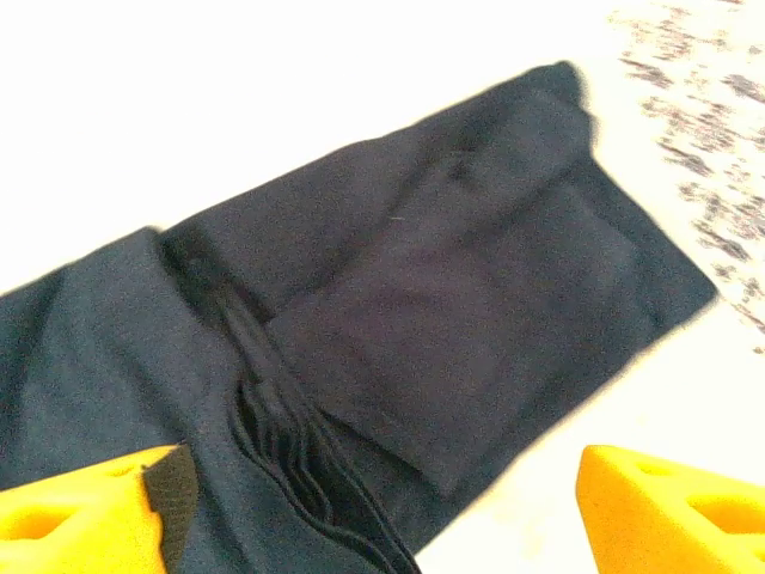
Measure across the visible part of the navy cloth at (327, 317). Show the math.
Actual size ~ 18.0 cm
Opposite edges: (272, 182), (421, 545)
Size in pixels = sqrt((421 - 272)**2 + (545 - 182)**2) = 392 px
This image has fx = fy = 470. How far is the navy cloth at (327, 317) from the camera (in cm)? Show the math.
Depth = focal length * actual size / size in pixels = 470 * 18.0 / 392 = 21.6 cm
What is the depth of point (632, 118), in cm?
30.9
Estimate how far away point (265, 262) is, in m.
0.201
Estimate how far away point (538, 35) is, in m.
0.320
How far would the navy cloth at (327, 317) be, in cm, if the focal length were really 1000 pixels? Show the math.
Depth = focal length * actual size / size in pixels = 1000 * 18.0 / 392 = 45.9 cm
